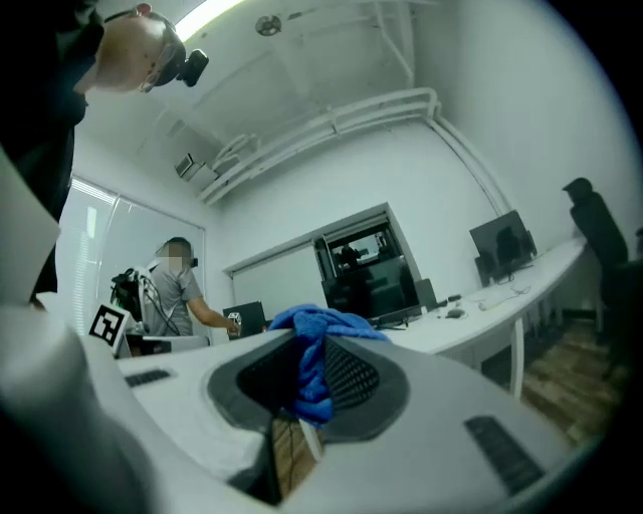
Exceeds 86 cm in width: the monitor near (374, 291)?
no
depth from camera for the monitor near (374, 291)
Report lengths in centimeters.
97.0 cm
